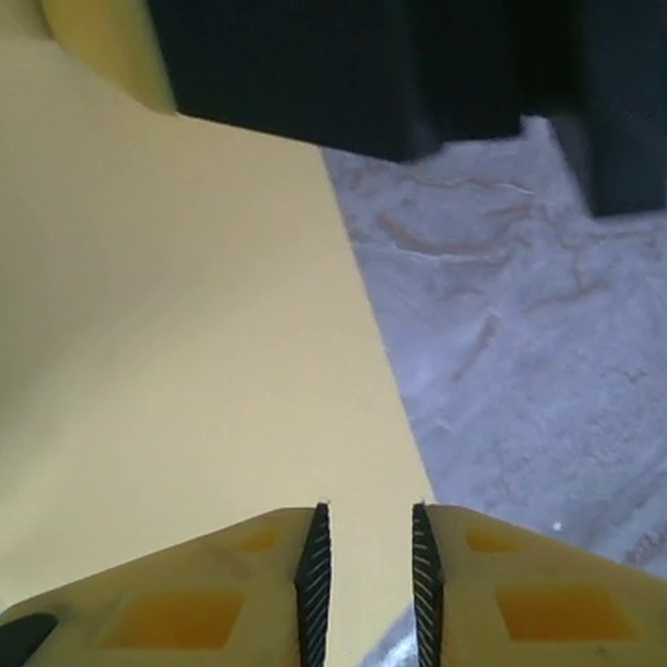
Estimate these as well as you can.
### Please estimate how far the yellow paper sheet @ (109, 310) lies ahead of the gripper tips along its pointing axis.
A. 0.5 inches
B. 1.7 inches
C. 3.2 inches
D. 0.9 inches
B.

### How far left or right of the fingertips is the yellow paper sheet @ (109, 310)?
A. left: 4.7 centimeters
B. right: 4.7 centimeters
A.

